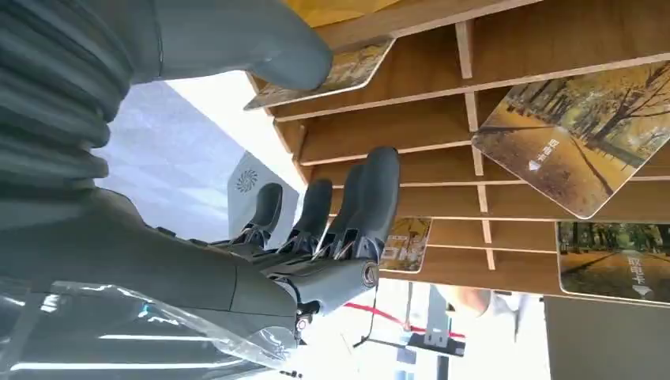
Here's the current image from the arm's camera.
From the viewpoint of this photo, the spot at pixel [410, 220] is 20.0 cm away.
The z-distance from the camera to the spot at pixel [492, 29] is 14.0 cm.
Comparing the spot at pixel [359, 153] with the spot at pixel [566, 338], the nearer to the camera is the spot at pixel [359, 153].
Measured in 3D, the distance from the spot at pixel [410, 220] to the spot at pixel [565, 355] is 17.3 cm.
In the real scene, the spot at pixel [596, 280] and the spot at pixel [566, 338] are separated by 15.4 cm, point to point.
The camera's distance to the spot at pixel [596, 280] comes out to 14.3 cm.
